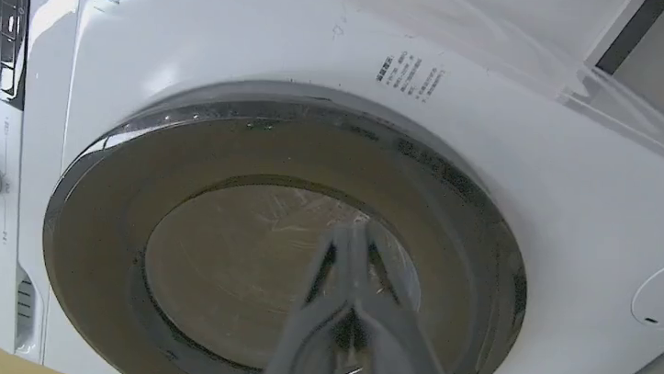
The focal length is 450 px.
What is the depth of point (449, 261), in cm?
42.5
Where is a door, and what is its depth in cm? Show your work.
Position in the image: (107, 251)
Edges: (50, 279), (509, 229)
Span in pixels = sqrt((509 - 50)^2 + (279 - 229)^2) = 462 px
Actual span: about 45.0 cm
Depth = focal length * actual span / span in pixels = 450 * 45.0 / 462 = 43.8 cm
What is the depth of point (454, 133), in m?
0.380
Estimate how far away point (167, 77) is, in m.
0.364
